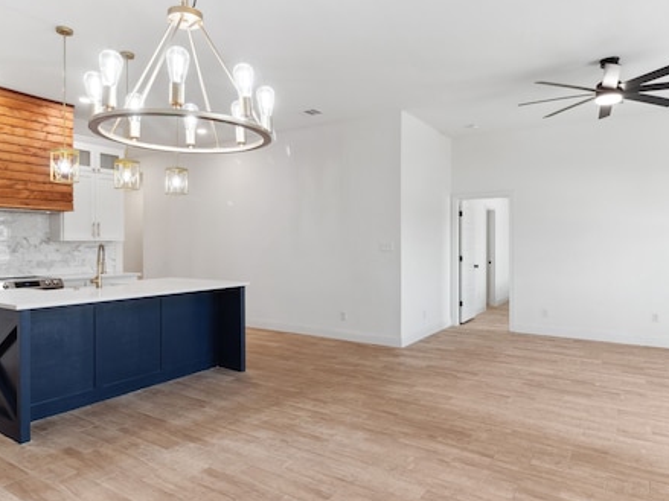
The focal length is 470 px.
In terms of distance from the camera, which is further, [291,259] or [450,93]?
[291,259]

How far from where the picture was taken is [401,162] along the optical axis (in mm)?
5910

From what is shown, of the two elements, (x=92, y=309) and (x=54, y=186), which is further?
(x=54, y=186)

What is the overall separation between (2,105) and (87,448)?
402 centimetres

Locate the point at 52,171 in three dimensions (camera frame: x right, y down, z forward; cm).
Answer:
(-232, -65, 379)

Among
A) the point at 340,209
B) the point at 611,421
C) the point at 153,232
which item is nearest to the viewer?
the point at 611,421

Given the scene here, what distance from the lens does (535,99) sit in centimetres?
545

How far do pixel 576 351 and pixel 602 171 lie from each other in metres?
2.45

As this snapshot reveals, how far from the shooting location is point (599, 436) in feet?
10.6

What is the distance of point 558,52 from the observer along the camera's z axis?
4.12m

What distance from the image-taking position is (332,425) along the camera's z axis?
11.1ft

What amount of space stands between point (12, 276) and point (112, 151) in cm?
202

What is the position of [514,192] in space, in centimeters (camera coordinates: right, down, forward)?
(265, -85, 698)

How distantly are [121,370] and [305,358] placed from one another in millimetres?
2075

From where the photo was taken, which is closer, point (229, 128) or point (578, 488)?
point (578, 488)

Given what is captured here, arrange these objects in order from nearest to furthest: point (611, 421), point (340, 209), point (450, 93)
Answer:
point (611, 421) → point (450, 93) → point (340, 209)

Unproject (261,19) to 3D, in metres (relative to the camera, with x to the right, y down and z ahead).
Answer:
(-0.54, -1.70, 3.45)

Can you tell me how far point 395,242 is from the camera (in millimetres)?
5922

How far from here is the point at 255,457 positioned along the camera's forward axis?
2.85 m

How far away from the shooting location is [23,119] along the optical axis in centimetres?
516

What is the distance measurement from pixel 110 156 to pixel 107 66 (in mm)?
4439

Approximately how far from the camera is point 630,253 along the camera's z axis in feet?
20.4

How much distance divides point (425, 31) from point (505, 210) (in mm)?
7543
